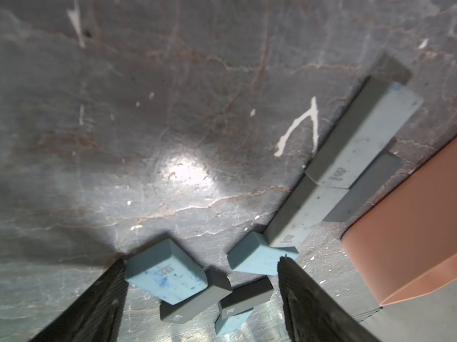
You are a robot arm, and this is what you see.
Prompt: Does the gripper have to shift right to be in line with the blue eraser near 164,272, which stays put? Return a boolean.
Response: false

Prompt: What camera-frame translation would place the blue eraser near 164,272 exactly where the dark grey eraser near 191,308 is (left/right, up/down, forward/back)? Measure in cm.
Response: 1.1 right, 4.0 down, 3.5 forward

